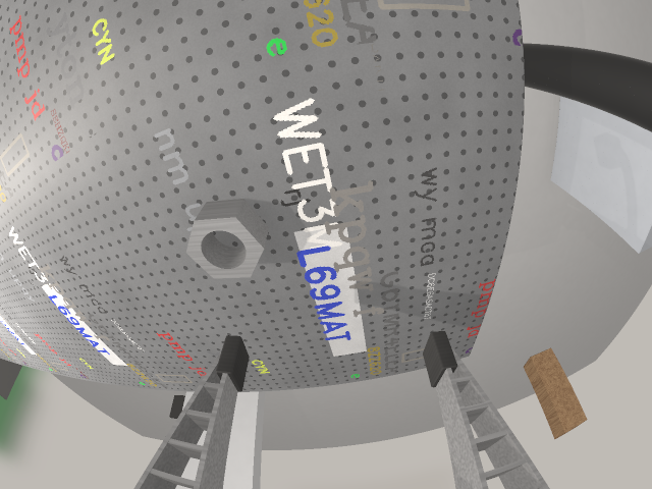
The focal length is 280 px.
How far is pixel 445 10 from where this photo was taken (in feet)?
0.244

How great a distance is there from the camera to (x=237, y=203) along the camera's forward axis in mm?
116

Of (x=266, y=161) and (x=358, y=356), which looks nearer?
(x=266, y=161)

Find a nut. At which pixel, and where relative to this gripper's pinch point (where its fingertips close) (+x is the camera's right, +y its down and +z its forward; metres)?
(222, 254), offset (-0.054, -0.037, 0.022)

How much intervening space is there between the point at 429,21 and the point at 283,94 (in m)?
0.065

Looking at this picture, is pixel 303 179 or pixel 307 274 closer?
pixel 303 179

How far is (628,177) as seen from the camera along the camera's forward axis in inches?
22.70

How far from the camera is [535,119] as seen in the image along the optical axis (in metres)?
0.909

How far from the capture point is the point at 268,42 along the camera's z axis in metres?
0.082

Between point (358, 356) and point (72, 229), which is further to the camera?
point (358, 356)

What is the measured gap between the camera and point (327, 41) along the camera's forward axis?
0.083 meters

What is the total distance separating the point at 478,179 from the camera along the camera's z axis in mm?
119

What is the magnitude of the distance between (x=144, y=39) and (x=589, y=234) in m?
2.278

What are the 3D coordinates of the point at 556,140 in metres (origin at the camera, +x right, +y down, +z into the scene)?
(1.118, -0.506, 0.953)

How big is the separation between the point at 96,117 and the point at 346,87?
11.4cm

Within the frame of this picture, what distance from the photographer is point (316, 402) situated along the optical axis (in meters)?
2.305

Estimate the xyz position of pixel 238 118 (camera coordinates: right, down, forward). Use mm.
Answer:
(-34, -50, 99)

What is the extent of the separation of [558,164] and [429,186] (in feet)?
4.732
